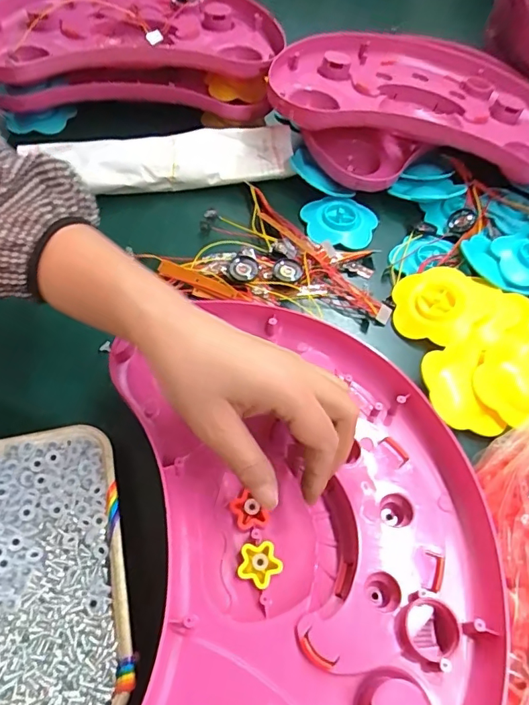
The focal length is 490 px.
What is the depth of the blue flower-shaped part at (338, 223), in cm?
50.9
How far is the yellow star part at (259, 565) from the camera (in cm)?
29.9
